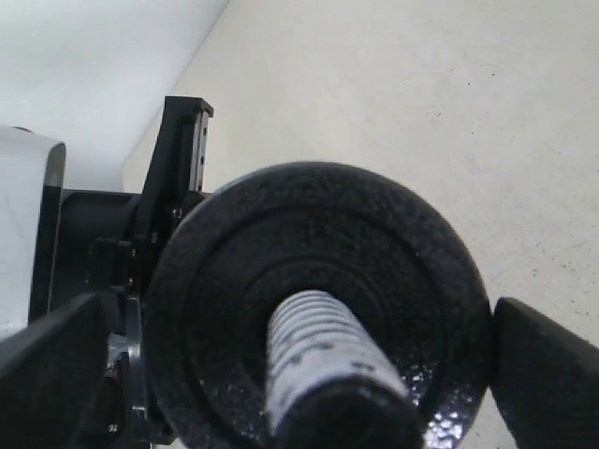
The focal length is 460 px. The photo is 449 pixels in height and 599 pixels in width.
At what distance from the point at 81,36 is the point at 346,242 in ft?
2.384

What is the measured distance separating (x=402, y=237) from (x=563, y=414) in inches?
1.85

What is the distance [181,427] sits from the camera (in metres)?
0.112

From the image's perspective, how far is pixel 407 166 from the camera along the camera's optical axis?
36.2 centimetres

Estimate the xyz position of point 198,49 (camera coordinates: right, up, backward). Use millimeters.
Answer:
(-173, 274, -807)

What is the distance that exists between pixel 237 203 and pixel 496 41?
0.304 meters

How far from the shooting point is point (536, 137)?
290 millimetres

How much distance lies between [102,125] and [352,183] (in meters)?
0.813

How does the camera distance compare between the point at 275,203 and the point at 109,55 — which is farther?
the point at 109,55

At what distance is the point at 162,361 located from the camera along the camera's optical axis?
0.112m

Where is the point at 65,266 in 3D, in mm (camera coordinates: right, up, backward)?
(-85, -22, -169)

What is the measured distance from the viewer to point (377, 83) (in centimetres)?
42.3

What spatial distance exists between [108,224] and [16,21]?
627 mm

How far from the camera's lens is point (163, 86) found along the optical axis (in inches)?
32.55

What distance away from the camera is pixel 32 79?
713mm

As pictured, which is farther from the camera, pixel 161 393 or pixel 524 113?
pixel 524 113

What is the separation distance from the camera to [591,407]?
0.261ft

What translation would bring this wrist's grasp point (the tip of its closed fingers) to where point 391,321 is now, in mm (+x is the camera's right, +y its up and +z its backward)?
(23, 4, 8)

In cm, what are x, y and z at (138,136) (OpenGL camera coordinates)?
(-30.2, 13.3, -87.4)

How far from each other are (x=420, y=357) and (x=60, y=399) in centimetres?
8.2

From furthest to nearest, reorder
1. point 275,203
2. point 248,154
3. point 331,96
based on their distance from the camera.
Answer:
point 248,154 → point 331,96 → point 275,203

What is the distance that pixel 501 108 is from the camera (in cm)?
31.7

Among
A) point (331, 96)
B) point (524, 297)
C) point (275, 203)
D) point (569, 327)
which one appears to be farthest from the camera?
point (331, 96)

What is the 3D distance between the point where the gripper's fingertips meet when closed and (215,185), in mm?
485

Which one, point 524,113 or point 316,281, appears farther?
point 524,113

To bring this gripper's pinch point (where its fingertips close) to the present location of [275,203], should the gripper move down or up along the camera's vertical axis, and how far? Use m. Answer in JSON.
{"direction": "up", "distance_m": 0.033}

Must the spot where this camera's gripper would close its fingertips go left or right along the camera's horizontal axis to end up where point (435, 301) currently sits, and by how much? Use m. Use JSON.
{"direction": "right", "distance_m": 0.034}
